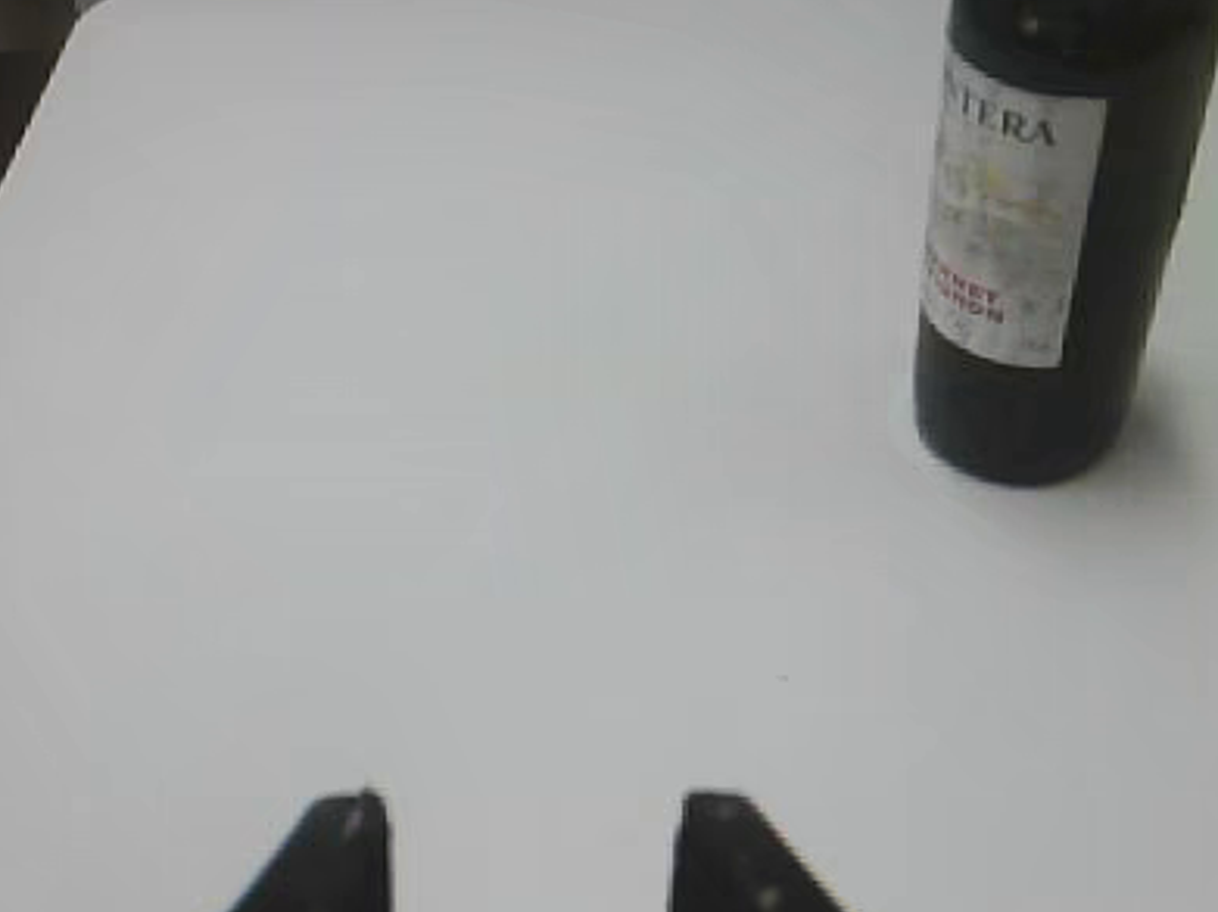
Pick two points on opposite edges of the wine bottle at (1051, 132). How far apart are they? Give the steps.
Physical size ≈ 6.1 cm
Edges: (943, 111), (1190, 160)
Size in pixels = √((1190 − 943)² + (160 − 111)²) = 252 px
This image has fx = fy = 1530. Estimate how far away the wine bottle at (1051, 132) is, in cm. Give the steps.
Depth = focal length × physical size ÷ size in pixels = 1530 × 6.1 ÷ 252 = 37.0 cm
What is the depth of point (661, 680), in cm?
42.7
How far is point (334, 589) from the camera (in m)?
0.462
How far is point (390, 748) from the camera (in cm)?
42.1
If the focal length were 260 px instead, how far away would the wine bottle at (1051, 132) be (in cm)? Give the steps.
Depth = focal length × physical size ÷ size in pixels = 260 × 6.1 ÷ 252 = 6.3 cm
